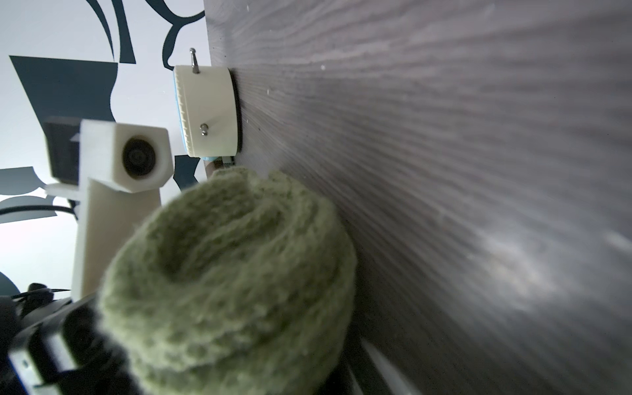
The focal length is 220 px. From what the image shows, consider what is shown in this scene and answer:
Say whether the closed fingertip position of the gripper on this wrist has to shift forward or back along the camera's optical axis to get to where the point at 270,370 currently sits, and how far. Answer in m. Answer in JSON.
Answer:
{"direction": "back", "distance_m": 0.036}

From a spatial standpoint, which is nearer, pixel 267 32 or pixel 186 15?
pixel 267 32

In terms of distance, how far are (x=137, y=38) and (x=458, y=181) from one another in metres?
0.678

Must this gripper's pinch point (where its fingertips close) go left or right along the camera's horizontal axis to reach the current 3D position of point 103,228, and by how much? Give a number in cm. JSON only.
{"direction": "left", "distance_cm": 10.6}

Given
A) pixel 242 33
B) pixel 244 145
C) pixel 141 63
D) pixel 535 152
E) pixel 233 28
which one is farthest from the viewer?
pixel 141 63

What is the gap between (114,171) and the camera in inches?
4.18

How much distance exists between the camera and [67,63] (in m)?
0.456

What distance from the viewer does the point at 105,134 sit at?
10.6cm

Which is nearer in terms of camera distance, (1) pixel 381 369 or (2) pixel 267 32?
(1) pixel 381 369

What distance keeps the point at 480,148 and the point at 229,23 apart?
0.798 feet

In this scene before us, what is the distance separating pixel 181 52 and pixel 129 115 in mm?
181

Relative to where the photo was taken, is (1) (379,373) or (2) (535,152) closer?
(2) (535,152)

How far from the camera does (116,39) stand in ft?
1.546

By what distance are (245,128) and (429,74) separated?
0.656 feet

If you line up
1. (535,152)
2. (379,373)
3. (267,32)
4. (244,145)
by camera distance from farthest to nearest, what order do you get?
(244,145) → (267,32) → (379,373) → (535,152)

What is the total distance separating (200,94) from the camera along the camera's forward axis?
0.686 feet

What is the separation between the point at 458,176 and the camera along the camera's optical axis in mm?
38

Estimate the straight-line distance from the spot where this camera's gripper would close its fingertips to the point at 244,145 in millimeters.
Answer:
189

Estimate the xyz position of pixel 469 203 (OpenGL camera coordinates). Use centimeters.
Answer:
(2.7, -0.1, -3.7)

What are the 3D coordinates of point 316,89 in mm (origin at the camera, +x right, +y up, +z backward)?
(3, 34, -74)

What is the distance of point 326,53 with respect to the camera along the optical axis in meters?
0.065

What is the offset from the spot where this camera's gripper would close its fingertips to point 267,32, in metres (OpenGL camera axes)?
(-0.021, 0.129, -0.017)

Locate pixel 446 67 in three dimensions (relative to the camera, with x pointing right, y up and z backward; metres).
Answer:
(0.024, 0.021, -0.038)

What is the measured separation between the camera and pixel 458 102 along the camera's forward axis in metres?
0.037

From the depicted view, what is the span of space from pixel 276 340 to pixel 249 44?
6.65 inches

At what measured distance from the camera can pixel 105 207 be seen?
114 mm

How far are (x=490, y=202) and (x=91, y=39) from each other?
2.326ft
